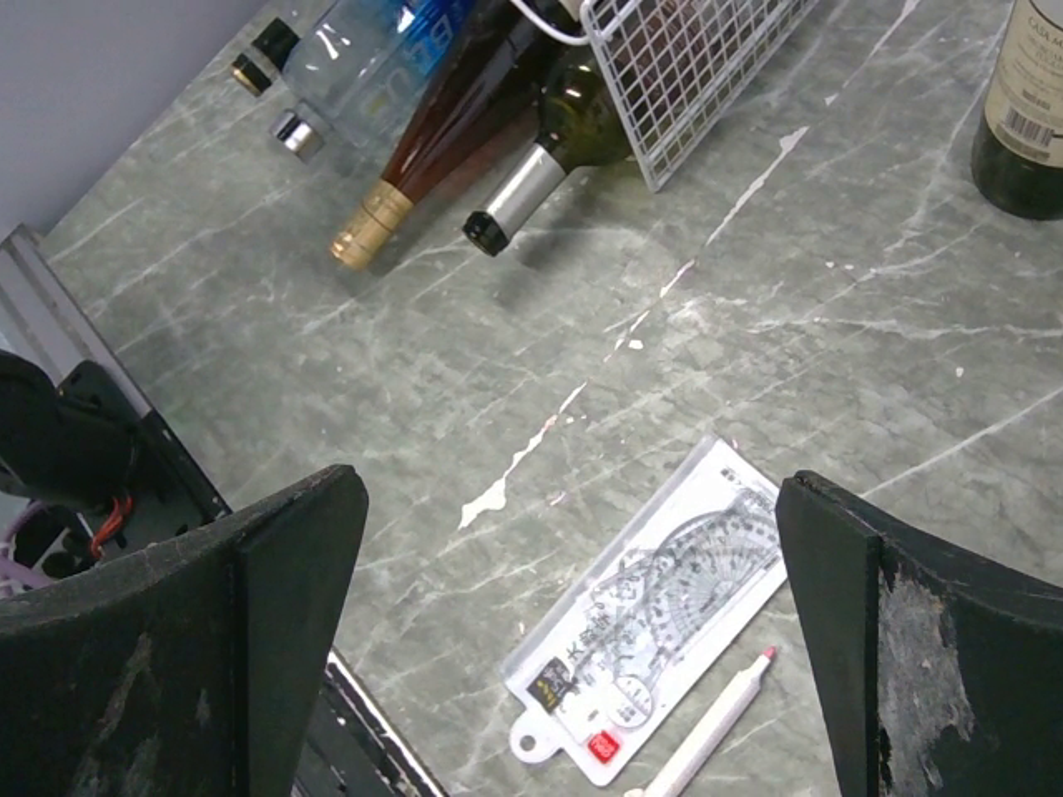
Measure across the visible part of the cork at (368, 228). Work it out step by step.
True span ≈ 6.1 cm
Edge pixels: (343, 263), (397, 189)
Apparent span = √((397 - 343)² + (263 - 189)²) = 92 px
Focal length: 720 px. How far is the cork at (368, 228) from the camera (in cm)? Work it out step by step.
Depth = focal length · true span / apparent span = 720 · 6.1 / 92 = 47.7 cm
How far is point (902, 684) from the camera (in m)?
0.09
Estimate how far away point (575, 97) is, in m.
0.43
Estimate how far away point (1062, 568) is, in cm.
33.5
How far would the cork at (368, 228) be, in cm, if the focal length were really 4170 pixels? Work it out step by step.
Depth = focal length · true span / apparent span = 4170 · 6.1 / 92 = 276.5 cm
